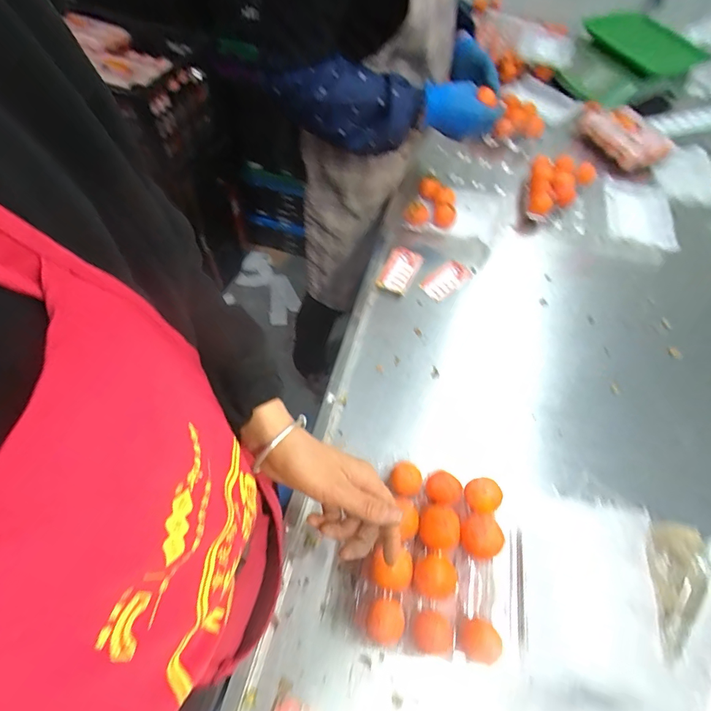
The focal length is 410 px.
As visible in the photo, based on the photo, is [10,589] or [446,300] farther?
[446,300]

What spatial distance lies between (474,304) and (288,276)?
1.157 metres

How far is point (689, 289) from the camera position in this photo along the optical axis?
0.784 meters

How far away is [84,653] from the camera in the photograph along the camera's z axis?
0.561 ft

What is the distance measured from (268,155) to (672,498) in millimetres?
1384

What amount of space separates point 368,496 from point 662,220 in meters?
0.857

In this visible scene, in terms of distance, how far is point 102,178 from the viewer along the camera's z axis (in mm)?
212

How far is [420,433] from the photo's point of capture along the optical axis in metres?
0.609

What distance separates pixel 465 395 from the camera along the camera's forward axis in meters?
0.631

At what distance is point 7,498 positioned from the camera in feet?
0.453

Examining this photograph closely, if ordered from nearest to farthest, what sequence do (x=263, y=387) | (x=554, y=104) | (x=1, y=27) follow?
(x=1, y=27) → (x=263, y=387) → (x=554, y=104)

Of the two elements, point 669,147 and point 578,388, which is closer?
point 578,388

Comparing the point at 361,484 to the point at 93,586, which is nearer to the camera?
the point at 93,586

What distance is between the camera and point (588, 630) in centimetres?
44.3

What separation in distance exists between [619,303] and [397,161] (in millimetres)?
482

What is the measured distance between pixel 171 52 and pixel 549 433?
4.390 ft

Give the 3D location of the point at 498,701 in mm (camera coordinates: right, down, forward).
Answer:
(155, 377, 444)

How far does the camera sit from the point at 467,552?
1.443 ft

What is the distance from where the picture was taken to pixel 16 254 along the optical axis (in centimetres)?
16.2

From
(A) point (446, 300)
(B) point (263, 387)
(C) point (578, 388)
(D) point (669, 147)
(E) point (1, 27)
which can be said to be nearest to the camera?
(E) point (1, 27)

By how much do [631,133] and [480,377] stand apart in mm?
708

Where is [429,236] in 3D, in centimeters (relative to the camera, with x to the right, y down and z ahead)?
(14.4, -23.1, 79.0)

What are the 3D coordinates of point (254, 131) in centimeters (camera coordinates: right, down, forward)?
(-32.0, -71.2, 129.4)
